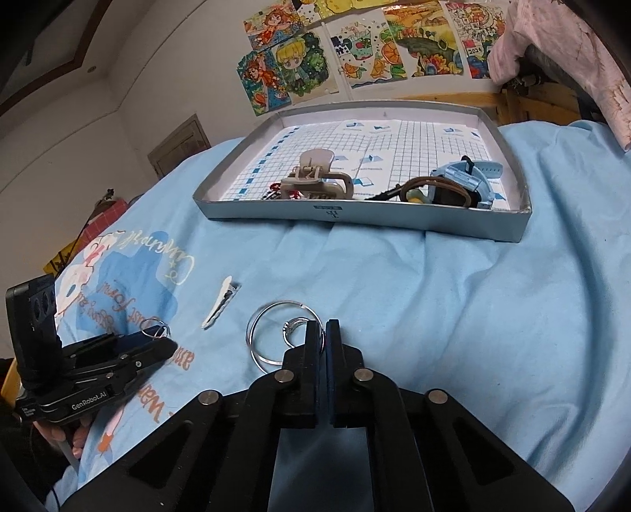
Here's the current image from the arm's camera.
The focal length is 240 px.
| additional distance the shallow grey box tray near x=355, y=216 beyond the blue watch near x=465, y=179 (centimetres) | 4.5 |
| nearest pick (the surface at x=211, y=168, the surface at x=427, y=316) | surface at x=427, y=316 |
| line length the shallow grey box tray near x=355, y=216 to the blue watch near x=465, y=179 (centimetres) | 9.1 |
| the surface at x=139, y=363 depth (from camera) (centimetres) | 13.7 |
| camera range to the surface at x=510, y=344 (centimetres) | 8.0 |
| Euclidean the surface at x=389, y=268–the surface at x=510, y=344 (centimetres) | 9.2 |
